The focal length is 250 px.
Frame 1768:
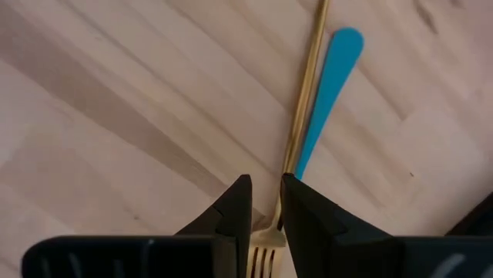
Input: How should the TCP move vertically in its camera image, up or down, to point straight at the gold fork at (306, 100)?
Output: up
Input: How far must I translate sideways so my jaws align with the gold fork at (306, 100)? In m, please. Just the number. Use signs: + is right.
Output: 0.029
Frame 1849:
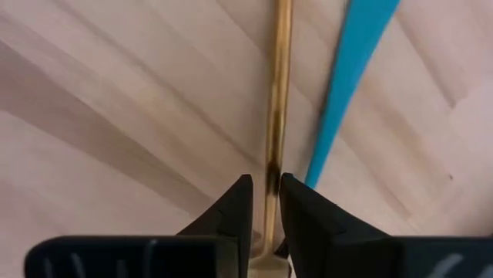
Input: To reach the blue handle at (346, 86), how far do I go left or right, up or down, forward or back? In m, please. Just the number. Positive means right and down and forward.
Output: 0.036, -0.039, 0.021
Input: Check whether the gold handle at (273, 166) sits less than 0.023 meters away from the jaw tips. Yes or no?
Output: yes
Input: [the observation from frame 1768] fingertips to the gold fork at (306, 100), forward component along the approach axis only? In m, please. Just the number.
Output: 0.067
